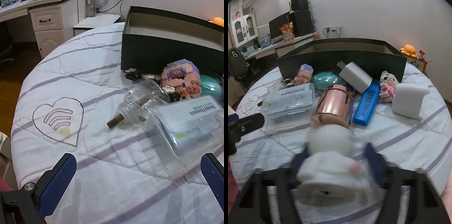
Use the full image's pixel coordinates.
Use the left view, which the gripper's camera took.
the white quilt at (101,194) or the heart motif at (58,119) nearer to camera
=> The white quilt is closest.
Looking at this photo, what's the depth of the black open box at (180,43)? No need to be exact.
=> Close to 17 centimetres.
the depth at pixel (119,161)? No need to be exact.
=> 13 centimetres from the camera.
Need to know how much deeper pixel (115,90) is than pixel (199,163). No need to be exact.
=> Around 6 centimetres deeper.
